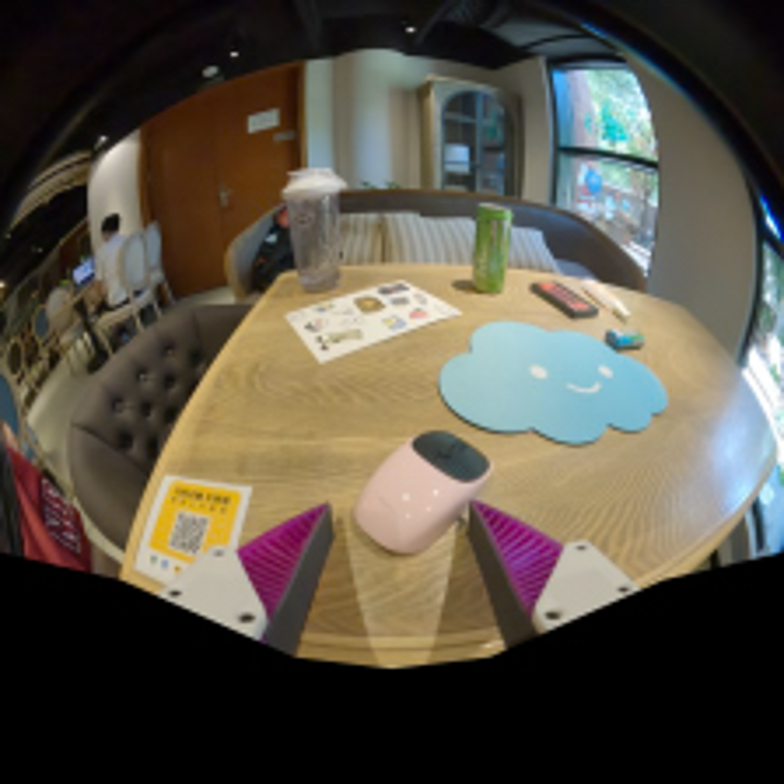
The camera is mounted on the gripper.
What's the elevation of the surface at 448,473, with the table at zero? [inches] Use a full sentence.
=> Measured up from the table, the surface at 448,473 is at 1.2 in.
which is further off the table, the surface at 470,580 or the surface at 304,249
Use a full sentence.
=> The one that's higher is the surface at 304,249.
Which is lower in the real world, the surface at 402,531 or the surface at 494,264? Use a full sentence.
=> The one that's lower is the surface at 402,531.
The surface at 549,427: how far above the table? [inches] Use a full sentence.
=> The surface at 549,427 is 0.0 in above the table.
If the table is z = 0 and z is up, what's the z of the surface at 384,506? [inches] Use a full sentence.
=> The surface at 384,506 is 1.1 in above the table.
